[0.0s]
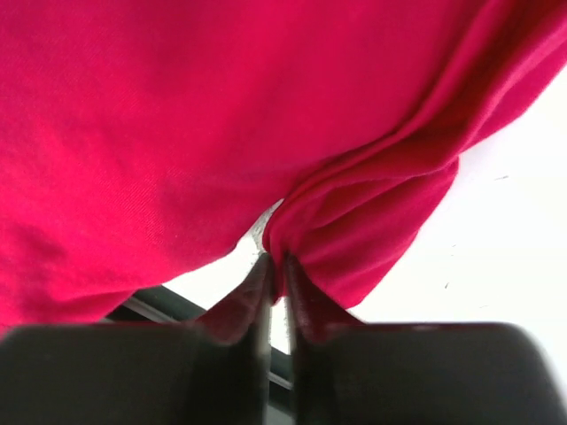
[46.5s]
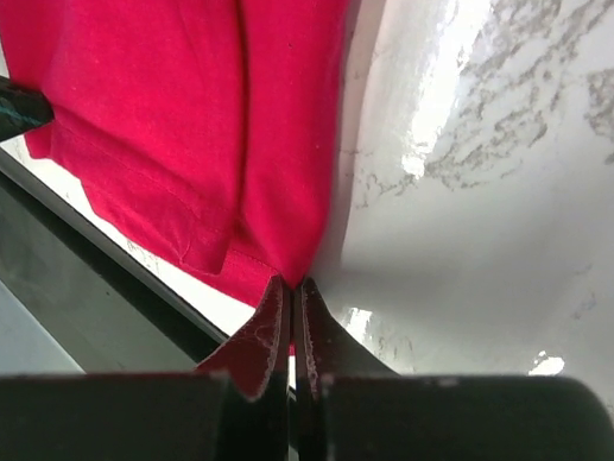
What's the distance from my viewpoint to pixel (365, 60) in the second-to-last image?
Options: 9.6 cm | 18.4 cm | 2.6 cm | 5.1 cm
9.6 cm
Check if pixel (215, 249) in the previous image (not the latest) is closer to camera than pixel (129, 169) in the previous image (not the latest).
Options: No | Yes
No
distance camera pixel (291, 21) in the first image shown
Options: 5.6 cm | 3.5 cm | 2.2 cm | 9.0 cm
9.0 cm
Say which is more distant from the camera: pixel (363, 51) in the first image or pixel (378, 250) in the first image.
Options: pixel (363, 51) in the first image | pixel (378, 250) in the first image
pixel (378, 250) in the first image
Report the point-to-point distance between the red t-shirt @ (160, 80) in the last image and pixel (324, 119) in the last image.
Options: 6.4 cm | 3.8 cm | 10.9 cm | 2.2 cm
6.4 cm
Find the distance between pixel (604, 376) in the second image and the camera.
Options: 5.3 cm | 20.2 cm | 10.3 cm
10.3 cm
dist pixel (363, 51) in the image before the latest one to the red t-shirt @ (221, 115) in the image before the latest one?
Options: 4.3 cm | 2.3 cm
4.3 cm
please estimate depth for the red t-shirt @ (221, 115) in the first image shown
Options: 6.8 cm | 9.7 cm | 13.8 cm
9.7 cm
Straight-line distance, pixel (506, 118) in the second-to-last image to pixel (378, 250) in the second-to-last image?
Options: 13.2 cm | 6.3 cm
6.3 cm
